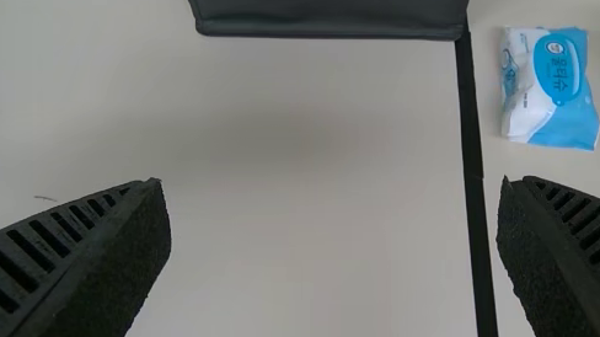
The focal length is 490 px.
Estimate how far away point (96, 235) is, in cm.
8.8
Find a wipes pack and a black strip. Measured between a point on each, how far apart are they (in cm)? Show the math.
Wipes pack: pixel (548, 111), depth ≈ 44.8 cm
Black strip: pixel (467, 92), depth ≈ 51.5 cm
Difference in the image plane ≈ 6.7 cm
Depth difference = 51.5 - 44.8 = 6.7 cm
Total distance = √(difference in the image plane² + depth difference²) = √(6.7² + 6.7²) = 9.5 cm
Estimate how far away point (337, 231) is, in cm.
44.9
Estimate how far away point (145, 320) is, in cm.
41.2
